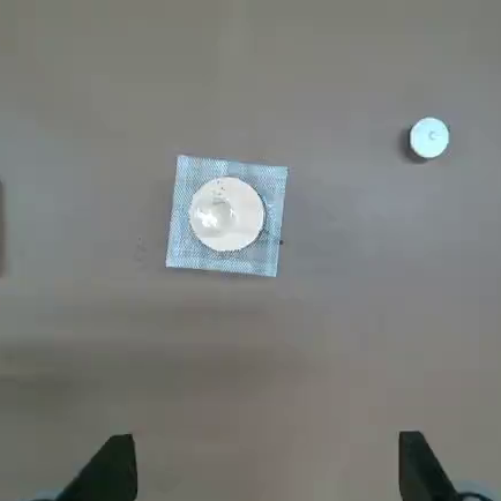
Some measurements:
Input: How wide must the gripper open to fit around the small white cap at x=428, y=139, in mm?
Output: Somewhere near 54 millimeters.
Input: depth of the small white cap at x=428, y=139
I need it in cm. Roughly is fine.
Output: The camera is 60 centimeters from the small white cap at x=428, y=139.
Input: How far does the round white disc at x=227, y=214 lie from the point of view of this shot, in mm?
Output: The round white disc at x=227, y=214 sits about 501 millimeters away.
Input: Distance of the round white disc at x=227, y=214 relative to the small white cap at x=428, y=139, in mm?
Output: approx 294 millimeters
